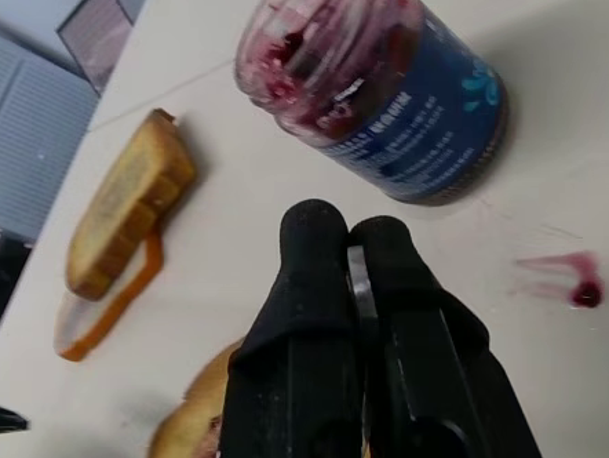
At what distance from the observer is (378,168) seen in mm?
188

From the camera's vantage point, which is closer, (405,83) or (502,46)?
(405,83)

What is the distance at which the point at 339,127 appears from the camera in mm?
169

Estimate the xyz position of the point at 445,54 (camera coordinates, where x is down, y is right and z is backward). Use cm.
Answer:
(-5.5, 4.5, -16.9)

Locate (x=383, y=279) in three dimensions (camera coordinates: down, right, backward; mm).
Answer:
(7, 11, -77)

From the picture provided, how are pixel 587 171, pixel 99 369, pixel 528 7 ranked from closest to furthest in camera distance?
pixel 587 171 → pixel 528 7 → pixel 99 369

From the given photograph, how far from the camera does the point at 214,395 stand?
0.222m

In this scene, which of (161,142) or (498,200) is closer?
(498,200)

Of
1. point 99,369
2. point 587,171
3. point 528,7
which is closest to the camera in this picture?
point 587,171

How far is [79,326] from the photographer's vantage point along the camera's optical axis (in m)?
0.403

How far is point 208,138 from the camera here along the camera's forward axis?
1.266 feet

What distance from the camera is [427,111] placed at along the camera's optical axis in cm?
17.2

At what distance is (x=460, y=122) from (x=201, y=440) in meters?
0.156

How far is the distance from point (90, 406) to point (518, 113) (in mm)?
323

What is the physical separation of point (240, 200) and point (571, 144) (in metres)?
0.189

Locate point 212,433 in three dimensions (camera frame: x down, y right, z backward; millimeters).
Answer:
(80, -36, -213)

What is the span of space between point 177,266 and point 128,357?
0.067 meters

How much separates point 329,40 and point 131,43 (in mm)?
632

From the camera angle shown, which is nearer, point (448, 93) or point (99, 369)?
point (448, 93)

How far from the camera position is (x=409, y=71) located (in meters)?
0.163

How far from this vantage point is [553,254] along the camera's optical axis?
16.2 centimetres

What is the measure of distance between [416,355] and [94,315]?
0.367 m

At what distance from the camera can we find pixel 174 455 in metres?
0.228
